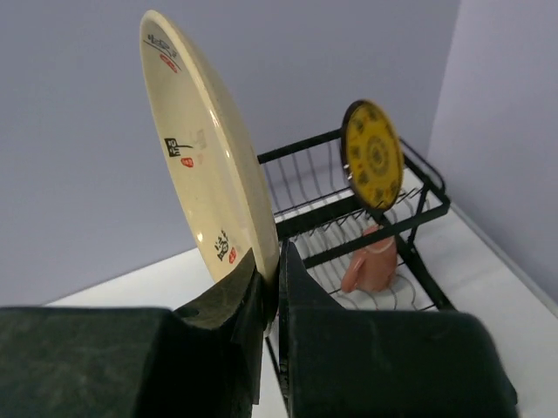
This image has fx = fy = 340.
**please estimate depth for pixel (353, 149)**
Approximately 20.0 inches

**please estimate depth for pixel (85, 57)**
Approximately 16.8 inches

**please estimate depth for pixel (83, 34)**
Approximately 16.1 inches

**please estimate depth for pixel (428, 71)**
Approximately 25.0 inches

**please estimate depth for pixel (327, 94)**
Approximately 23.3 inches

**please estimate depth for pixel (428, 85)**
Approximately 25.9 inches

